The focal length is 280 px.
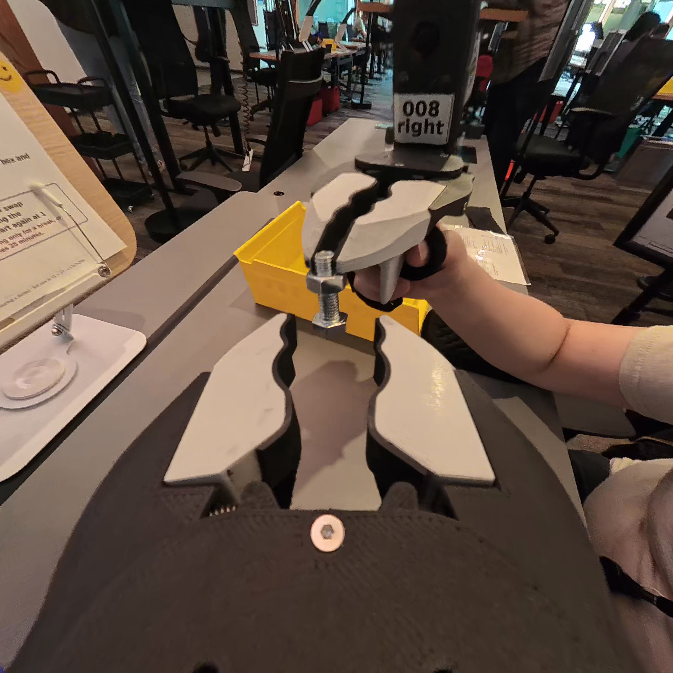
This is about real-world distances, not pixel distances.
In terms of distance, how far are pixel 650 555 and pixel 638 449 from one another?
1.025ft

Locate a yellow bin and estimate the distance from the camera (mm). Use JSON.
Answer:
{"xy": [277, 269], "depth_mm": 407}

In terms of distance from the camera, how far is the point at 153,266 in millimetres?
553

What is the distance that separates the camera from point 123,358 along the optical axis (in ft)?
1.313

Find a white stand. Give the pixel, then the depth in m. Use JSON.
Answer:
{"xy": [98, 358], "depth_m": 0.400}

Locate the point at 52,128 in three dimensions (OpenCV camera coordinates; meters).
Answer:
(-0.290, -0.213, 0.288)

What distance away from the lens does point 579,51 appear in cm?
435.4

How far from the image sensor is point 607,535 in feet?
1.122

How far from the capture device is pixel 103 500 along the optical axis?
0.058m

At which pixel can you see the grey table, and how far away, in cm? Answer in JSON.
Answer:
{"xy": [175, 291], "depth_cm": 51.0}

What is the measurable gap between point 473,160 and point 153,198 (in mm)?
2374

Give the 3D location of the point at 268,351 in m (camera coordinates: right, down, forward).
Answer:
(-0.024, 0.005, 0.101)

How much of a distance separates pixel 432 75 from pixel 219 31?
3332mm

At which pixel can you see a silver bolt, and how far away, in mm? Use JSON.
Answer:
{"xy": [327, 302], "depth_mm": 131}

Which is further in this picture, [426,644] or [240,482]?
[240,482]

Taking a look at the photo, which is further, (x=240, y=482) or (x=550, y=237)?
(x=550, y=237)

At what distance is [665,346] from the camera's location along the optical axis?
0.923 feet

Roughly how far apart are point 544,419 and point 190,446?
17.76 inches

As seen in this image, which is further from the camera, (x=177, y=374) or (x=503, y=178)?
(x=503, y=178)

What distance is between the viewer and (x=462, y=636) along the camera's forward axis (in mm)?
39

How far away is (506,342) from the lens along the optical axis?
0.325m
